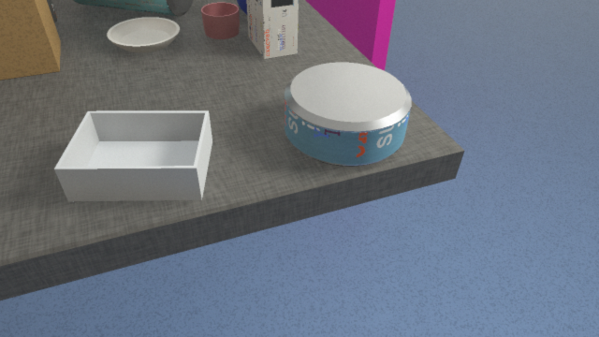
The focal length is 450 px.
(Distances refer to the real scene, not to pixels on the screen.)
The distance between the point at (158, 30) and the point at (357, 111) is 26 cm.
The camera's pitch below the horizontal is 40°.
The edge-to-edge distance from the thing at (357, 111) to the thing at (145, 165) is 5 cm.
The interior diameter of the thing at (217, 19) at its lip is 3 cm.
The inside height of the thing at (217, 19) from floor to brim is 2 cm.
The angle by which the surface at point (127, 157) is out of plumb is 90°.
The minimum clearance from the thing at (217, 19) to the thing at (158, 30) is 2 cm.
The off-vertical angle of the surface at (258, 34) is 0°.
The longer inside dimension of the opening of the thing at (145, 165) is 7 cm.
